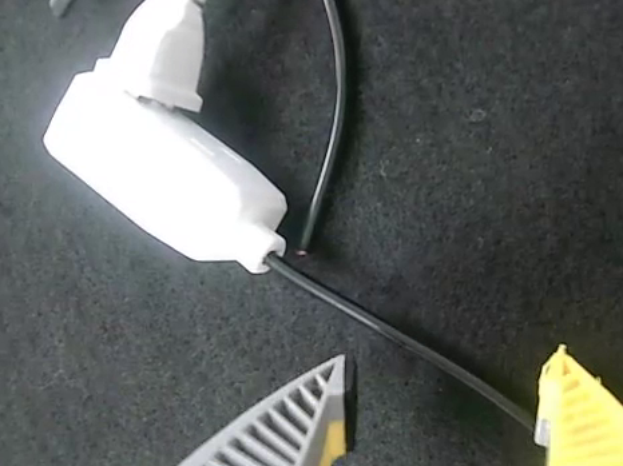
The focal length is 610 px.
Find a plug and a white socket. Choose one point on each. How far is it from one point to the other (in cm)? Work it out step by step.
Plug: at (169, 34), depth ≈ 13.5 cm
White socket: at (169, 176), depth ≈ 12.8 cm
Gap across the image ≈ 3.3 cm
Depth gap = 13.5 - 12.8 = 0.7 cm
Straight-line distance = sqrt(gap across the image^2 + depth gap^2) = sqrt(3.3^2 + 0.7^2) = 3.4 cm
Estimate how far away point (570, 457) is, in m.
0.10
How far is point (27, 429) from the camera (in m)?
0.17
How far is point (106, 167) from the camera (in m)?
0.13
